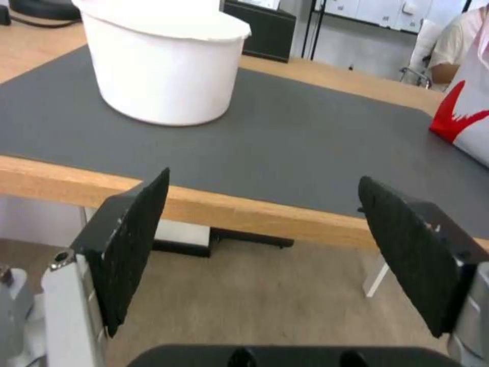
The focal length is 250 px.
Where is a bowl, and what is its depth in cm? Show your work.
Pixel: (163, 77)
Endpoints: (92, 63), (239, 63)
Apparent span = 239 − 92 = 147 px
True span ≈ 18.1 cm
Depth = focal length × true span / apparent span = 250 × 18.1 / 147 = 30.8 cm
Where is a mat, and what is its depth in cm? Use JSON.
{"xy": [285, 138], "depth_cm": 36.9}
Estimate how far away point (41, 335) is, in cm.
7.0
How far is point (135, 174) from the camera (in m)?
0.248
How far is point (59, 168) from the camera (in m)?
0.236
